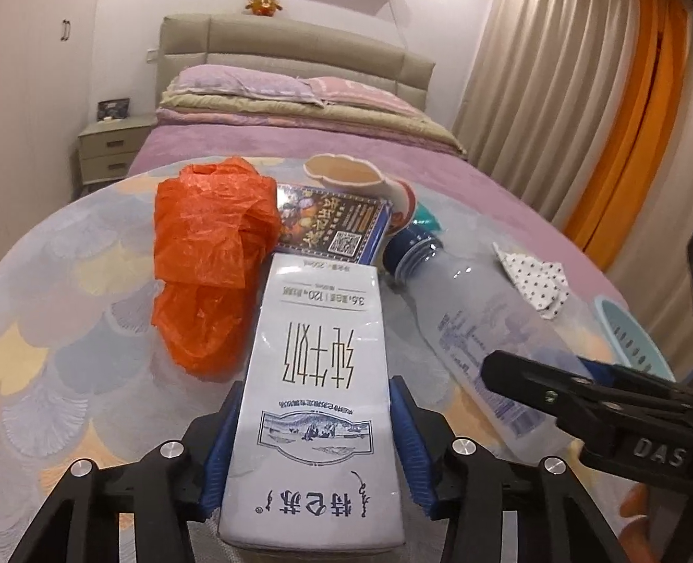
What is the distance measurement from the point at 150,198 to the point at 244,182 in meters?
0.132

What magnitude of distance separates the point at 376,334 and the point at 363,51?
2284 millimetres

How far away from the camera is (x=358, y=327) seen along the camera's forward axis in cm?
12.5

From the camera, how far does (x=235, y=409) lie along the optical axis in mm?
93

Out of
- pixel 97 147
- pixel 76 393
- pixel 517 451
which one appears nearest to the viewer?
pixel 76 393

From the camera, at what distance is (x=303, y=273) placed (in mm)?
143

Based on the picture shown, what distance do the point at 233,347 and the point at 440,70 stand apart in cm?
280.6

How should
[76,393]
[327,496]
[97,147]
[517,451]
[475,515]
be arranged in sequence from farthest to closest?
[97,147] → [517,451] → [76,393] → [327,496] → [475,515]

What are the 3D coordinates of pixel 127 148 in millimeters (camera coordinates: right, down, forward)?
(-1233, -801, 1423)

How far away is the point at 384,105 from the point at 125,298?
1.805 m

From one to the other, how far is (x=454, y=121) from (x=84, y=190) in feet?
9.517

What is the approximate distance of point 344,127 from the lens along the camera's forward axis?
57.75 inches

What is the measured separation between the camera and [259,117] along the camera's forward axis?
1.282 m

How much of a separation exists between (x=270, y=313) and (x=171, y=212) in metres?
0.076

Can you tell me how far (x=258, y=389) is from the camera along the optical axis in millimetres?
99

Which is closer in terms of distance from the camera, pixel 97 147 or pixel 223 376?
pixel 223 376

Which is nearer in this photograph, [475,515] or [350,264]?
[475,515]

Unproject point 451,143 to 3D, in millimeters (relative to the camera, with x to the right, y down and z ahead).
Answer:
(664, -864, 1805)

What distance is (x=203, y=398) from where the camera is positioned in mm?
124

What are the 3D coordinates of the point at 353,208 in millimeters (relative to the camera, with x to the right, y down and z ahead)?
(5, -45, 196)

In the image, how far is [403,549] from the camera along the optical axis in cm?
9.6

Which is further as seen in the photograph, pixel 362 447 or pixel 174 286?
pixel 174 286

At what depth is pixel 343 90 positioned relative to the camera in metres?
1.503
